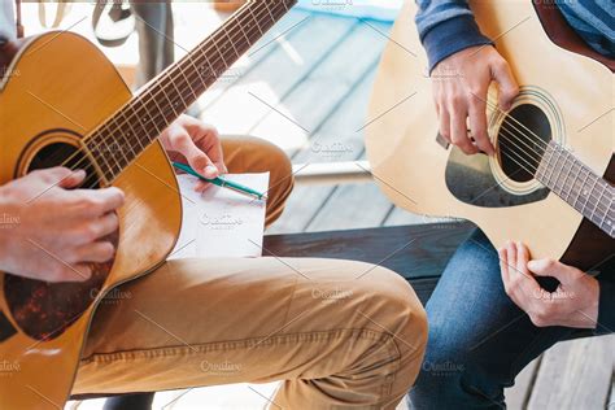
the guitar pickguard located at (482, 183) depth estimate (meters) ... 1.66
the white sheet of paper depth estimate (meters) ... 1.63
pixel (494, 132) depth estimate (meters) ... 1.64
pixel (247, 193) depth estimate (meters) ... 1.67
